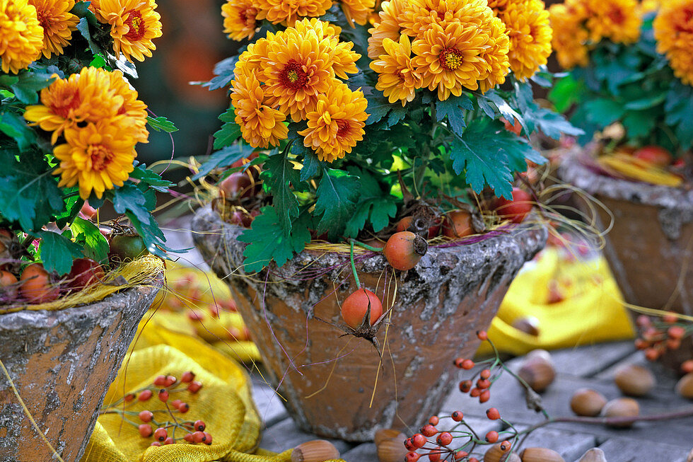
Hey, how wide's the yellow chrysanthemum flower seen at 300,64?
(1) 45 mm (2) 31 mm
(1) 45 mm
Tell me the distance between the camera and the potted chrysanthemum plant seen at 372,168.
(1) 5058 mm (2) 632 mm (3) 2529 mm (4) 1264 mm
(2) 632 mm
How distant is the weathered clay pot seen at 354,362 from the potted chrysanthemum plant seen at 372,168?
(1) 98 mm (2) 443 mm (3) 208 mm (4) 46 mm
(1) 98 mm
